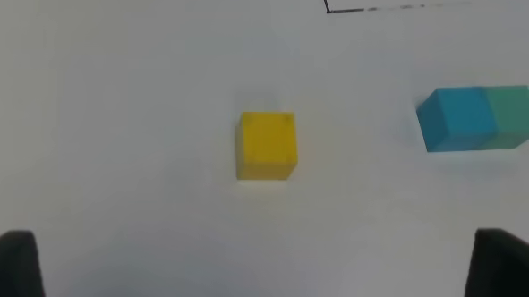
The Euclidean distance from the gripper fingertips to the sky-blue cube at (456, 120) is 0.343 m.
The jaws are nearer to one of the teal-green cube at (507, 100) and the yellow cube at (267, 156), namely the yellow cube.
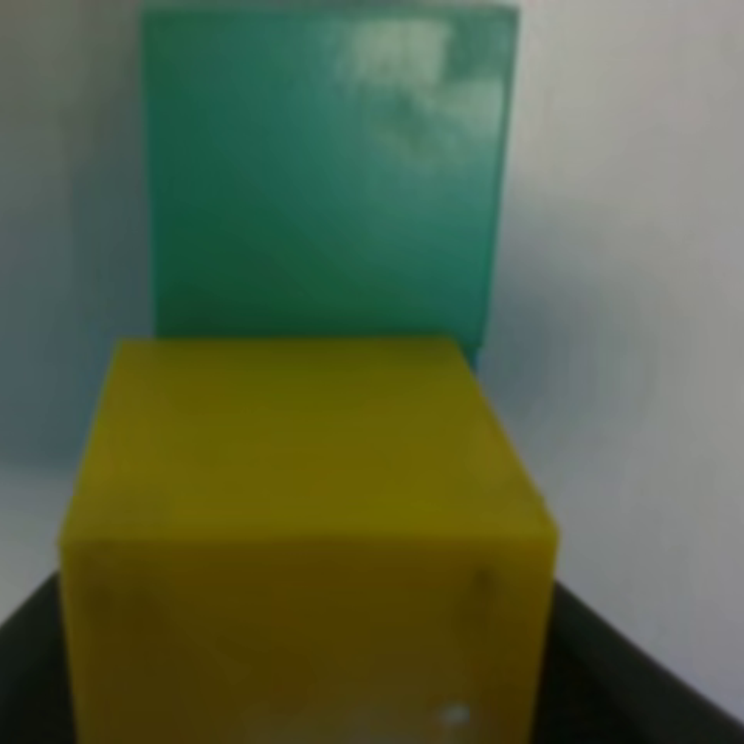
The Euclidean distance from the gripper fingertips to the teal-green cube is 0.060 m.
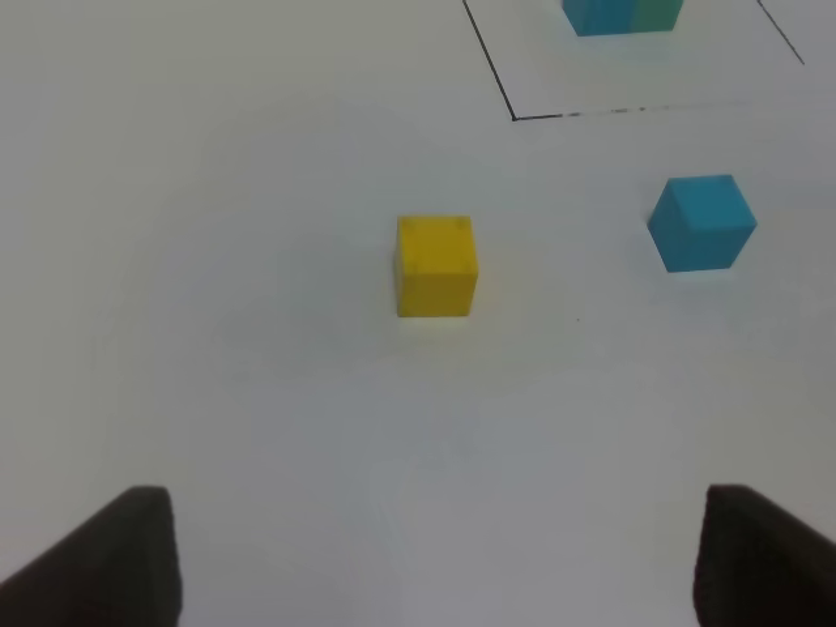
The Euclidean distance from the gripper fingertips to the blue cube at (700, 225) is 0.366 m.
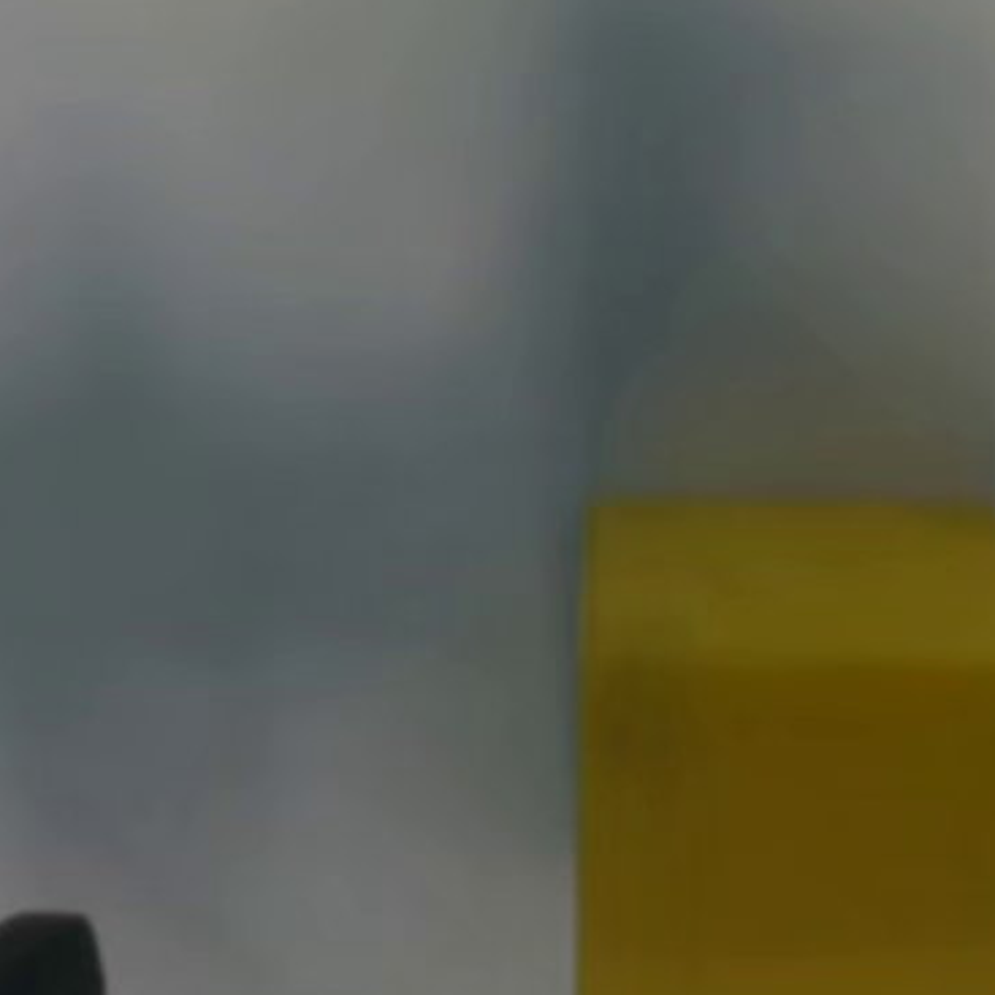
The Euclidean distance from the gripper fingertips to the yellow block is 0.020 m.
